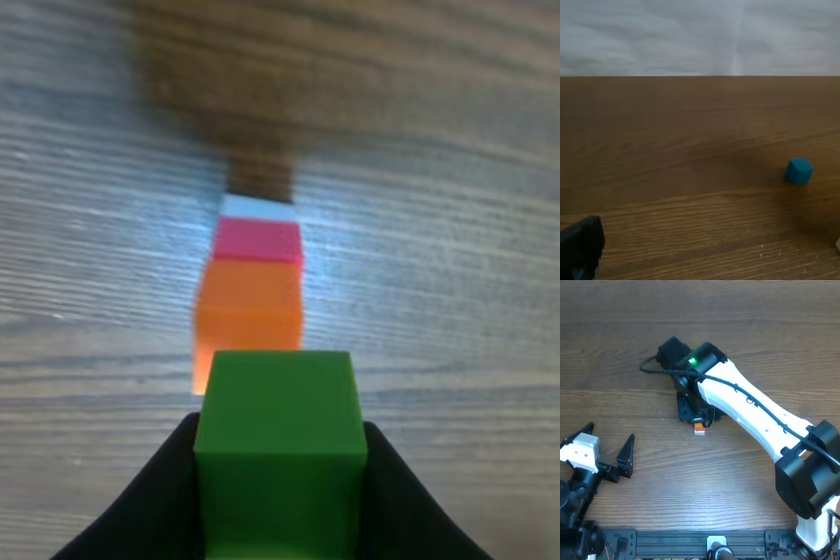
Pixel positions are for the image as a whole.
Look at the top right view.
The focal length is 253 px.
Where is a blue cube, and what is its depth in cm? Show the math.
Location: (798, 170)
Edge pixels: (785, 171), (813, 171)
Size in pixels = 813 − 785 = 28 px
Actual size ≈ 3.9 cm
Depth = focal length × actual size / size in pixels = 253 × 3.9 / 28 = 35.2 cm
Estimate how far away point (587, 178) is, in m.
0.328
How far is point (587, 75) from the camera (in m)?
0.566
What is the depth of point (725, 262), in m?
0.259
